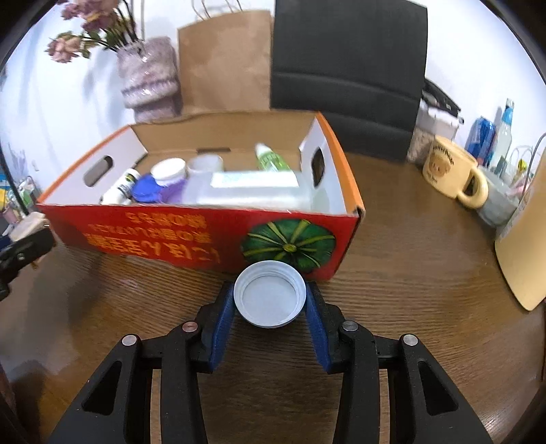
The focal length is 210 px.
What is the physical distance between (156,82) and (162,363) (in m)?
0.450

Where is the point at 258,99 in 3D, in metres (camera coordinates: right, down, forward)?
(-0.021, -0.239, 0.325)

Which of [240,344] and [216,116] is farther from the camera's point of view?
[216,116]

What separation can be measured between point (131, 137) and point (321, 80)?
327mm

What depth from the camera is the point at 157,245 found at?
138 millimetres

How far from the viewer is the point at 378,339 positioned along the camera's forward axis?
70 millimetres

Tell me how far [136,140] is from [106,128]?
386mm

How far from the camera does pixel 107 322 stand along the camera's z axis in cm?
11.9

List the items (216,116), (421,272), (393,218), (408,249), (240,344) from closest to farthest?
(240,344) → (421,272) → (408,249) → (393,218) → (216,116)

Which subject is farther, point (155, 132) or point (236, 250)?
point (155, 132)

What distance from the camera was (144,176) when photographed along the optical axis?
0.235 metres

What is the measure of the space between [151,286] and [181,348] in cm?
10.8

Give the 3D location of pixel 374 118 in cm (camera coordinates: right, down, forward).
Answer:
(17.0, -18.5, 27.6)

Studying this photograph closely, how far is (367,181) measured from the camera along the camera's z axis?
0.858ft

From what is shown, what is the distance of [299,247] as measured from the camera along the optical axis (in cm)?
12.5

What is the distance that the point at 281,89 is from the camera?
10.93 inches

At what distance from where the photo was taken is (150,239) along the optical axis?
134 millimetres
